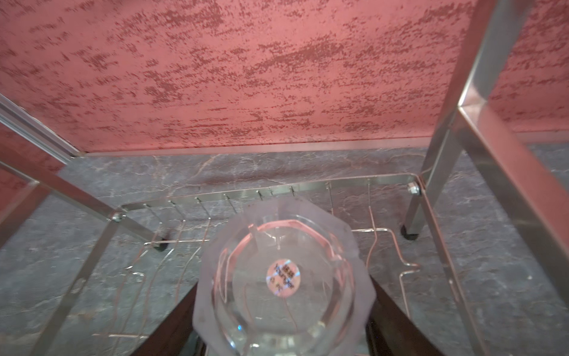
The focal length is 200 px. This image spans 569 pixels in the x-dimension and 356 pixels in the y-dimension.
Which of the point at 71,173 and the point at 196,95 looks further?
the point at 71,173

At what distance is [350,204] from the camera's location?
0.818ft

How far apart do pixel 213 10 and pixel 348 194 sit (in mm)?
252

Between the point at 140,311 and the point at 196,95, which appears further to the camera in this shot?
the point at 196,95

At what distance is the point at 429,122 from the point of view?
0.908 feet

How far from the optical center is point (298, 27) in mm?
217

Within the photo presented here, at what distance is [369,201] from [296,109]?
0.159 m

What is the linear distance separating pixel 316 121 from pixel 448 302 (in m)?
0.243

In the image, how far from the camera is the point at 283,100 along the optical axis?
29.4 cm

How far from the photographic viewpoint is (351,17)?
0.661 ft

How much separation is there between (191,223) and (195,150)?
17.2 cm

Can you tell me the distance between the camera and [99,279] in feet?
0.920

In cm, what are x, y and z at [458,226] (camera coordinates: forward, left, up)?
(20.8, -17.5, -4.5)

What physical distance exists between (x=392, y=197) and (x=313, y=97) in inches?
6.20

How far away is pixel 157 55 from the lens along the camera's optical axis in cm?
27.7

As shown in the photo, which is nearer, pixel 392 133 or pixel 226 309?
pixel 226 309

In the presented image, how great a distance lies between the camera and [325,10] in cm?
20.0

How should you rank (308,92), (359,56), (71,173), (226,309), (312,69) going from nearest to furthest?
(226,309), (359,56), (312,69), (308,92), (71,173)

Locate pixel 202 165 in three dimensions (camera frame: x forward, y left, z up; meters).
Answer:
(0.364, 0.148, 0.022)

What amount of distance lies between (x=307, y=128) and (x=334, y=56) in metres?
0.113

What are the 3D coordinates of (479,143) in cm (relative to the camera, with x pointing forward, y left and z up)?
(9.6, -9.2, 1.5)

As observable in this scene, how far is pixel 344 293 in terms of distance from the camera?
69 mm

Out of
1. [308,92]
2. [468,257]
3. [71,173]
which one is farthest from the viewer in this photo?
[71,173]
